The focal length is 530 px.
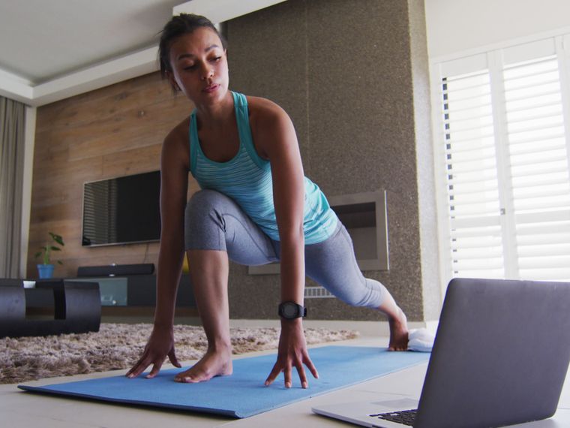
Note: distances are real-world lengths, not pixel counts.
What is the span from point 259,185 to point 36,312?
15.9ft

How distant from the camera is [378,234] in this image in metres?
3.35

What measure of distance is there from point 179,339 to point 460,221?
227 centimetres

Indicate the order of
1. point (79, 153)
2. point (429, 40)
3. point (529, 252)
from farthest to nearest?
1. point (79, 153)
2. point (429, 40)
3. point (529, 252)

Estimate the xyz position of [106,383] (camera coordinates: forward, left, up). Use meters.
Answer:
(1.20, 0.41, -0.39)

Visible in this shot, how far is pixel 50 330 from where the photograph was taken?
90.1 inches

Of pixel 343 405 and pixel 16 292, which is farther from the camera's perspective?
pixel 16 292

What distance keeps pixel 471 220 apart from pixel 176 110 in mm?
2701

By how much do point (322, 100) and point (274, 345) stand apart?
194 cm

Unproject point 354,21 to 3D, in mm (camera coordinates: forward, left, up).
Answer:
(3618, -461, 1291)

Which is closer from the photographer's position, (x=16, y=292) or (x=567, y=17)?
(x=16, y=292)

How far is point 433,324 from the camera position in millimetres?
3334

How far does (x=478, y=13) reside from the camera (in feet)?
12.9

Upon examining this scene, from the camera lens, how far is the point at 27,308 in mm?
5249

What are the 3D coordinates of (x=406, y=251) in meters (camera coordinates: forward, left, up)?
(3.25, -0.72, -0.22)

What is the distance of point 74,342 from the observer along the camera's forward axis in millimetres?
2016

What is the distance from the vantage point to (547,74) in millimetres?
3601

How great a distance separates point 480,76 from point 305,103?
1.24 metres

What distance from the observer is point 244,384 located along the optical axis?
46.3 inches

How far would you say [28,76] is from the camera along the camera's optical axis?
546 cm

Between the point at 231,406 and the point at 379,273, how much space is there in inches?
97.7

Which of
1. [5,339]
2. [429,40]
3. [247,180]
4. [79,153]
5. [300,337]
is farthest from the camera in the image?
[79,153]

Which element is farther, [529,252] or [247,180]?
[529,252]
